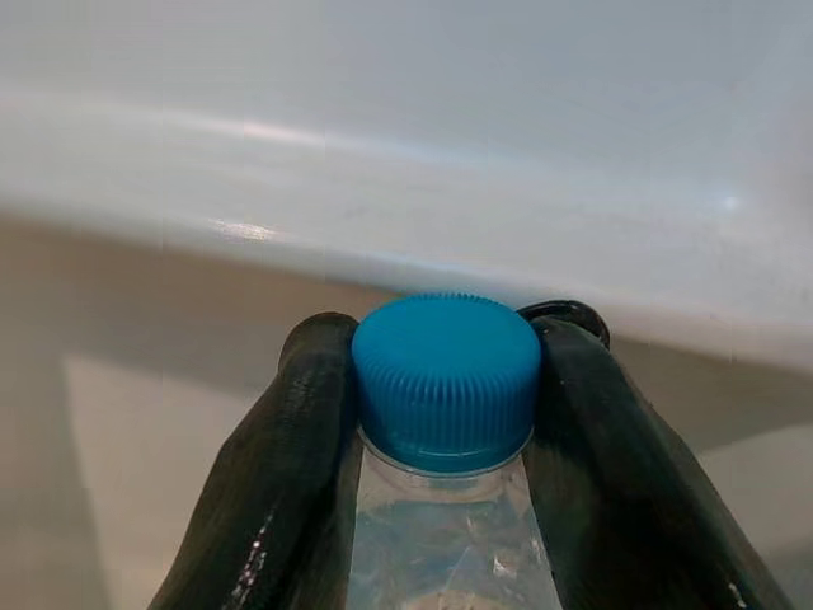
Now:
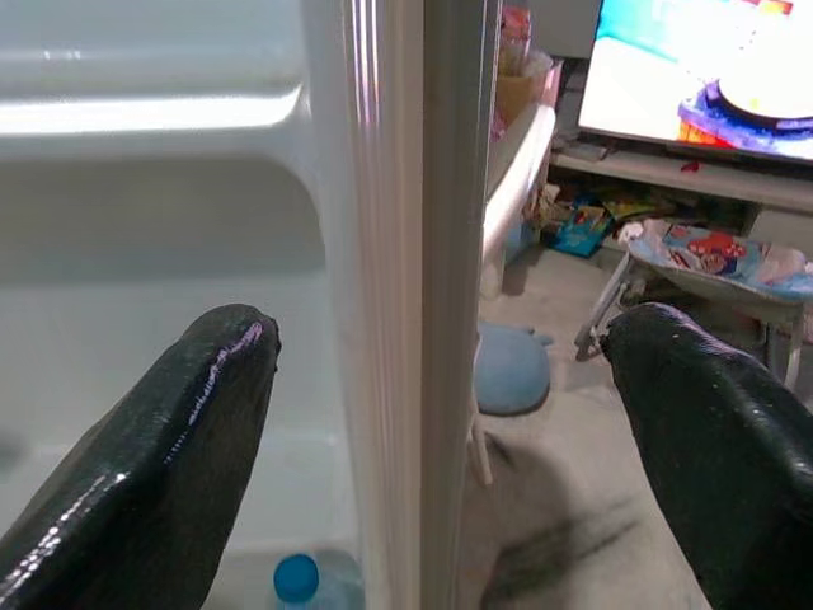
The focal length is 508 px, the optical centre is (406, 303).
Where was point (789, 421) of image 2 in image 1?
on the gripper
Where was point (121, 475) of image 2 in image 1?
on the gripper
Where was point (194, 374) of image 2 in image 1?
on the gripper
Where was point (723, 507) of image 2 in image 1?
on the gripper
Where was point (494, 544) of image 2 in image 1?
out of view
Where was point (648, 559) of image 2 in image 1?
out of view
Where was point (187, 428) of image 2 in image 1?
on the gripper
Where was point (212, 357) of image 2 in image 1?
on the gripper
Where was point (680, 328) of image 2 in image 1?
on the gripper
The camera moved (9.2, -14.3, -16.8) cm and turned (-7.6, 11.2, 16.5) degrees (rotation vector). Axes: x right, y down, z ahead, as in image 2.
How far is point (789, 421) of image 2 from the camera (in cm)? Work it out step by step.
Match in image 1: it moves with the camera, so can't triangulate
Depth by eye ~ 6.3 cm
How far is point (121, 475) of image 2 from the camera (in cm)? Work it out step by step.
Match in image 1: it moves with the camera, so can't triangulate
Depth by eye ~ 5.7 cm
